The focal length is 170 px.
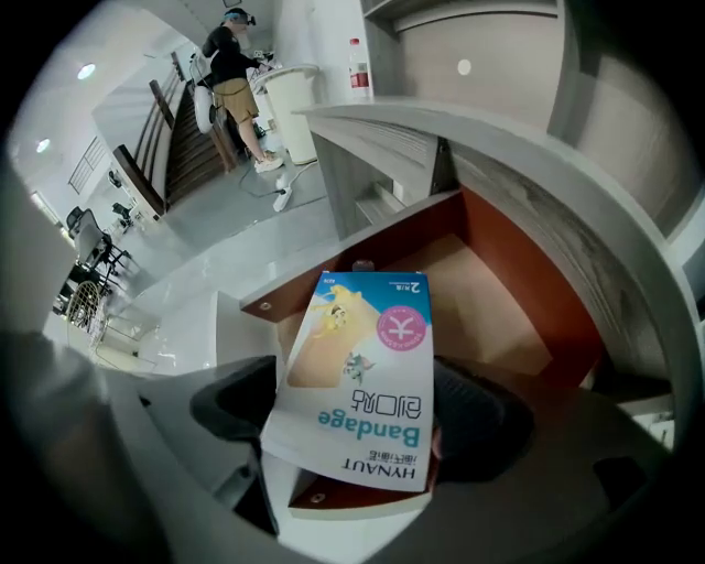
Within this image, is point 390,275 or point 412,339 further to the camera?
point 390,275

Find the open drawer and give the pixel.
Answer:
(489,302)

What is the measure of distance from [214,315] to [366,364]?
0.14 meters

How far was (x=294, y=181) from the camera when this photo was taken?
0.97 m

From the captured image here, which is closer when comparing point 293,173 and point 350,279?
point 350,279

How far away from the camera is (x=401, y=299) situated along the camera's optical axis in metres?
0.10

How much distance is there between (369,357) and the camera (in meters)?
0.08

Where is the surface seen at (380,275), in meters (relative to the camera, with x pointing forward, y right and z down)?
(0.106, 0.018, -0.003)

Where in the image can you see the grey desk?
(441, 121)

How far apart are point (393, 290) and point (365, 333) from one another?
0.03m

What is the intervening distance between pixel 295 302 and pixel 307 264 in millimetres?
49

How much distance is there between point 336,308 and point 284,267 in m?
0.89

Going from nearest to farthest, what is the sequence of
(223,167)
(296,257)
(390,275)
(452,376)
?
(452,376) < (390,275) < (296,257) < (223,167)

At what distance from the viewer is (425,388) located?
68mm

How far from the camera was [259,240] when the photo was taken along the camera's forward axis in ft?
2.70

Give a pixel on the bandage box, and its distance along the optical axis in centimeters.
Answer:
[357,362], 8.1 centimeters

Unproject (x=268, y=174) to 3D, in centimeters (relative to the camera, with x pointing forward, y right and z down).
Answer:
(116.8, -71.5, -89.1)

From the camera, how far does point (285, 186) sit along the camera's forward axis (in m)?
0.95

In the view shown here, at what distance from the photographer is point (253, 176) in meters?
1.23

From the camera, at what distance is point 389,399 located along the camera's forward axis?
0.07 meters
